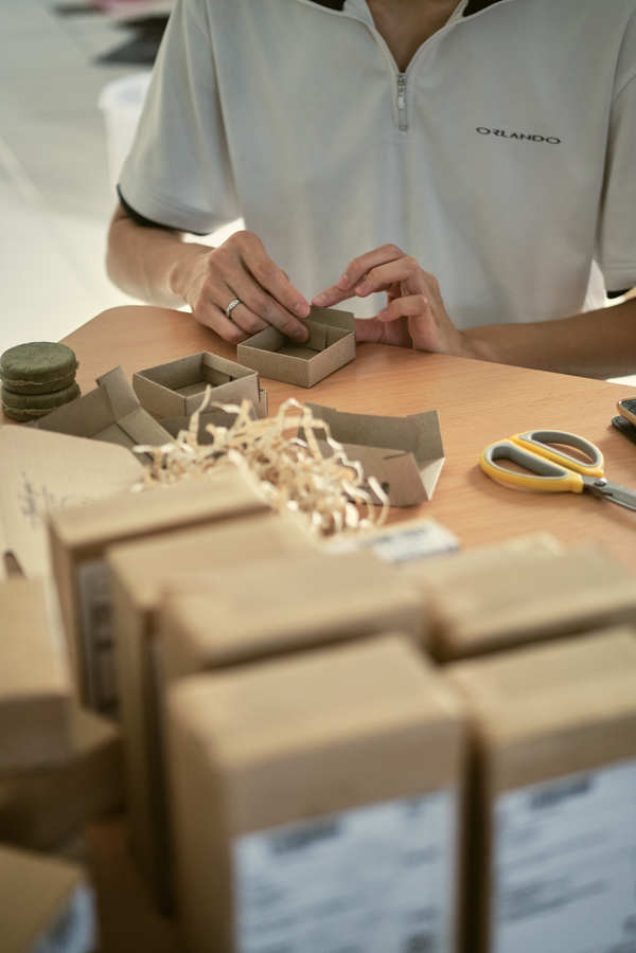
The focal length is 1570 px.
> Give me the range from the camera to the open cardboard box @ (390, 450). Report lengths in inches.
36.3 in.
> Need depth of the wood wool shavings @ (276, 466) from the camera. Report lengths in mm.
890 mm.
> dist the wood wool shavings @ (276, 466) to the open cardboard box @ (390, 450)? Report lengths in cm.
7.4 cm.
